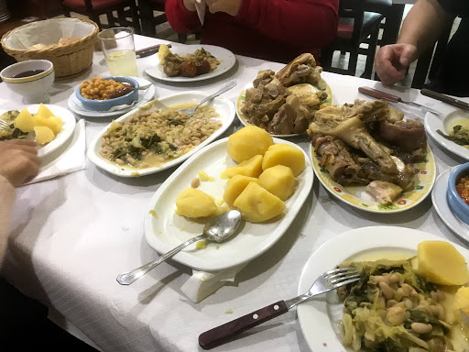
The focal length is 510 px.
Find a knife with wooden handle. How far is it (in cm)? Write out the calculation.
Location: (396, 99)
Edge pixels: (358, 88), (443, 115)
Apparent size = sqrt((443 - 358)^2 + (115 - 88)^2) = 89 px
True size: about 18.1 cm
Depth = focal length * true size / apparent size = 510 * 18.1 / 89 = 103.7 cm
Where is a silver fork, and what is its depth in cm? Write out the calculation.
Location: (278, 307)
Edge pixels: (199, 344), (356, 270)
Apparent size = sqrt((356 - 199)^2 + (344 - 270)^2) = 174 px
True size: about 21.3 cm
Depth = focal length * true size / apparent size = 510 * 21.3 / 174 = 62.4 cm
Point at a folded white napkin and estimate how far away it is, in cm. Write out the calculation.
Location: (208, 282)
Edge pixels: (184, 292), (246, 264)
Apparent size = sqrt((246 - 184)^2 + (292 - 264)^2) = 68 px
True size: about 9.0 cm
Depth = focal length * true size / apparent size = 510 * 9.0 / 68 = 67.5 cm
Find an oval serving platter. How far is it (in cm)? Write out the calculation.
Location: (187, 228)
Edge pixels: (145, 225), (306, 197)
Apparent size = sqrt((306 - 145)^2 + (225 - 197)^2) = 163 px
True size: about 24.2 cm
Depth = focal length * true size / apparent size = 510 * 24.2 / 163 = 75.7 cm
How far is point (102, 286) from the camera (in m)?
0.713
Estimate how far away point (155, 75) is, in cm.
119.5
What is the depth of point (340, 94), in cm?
107.9
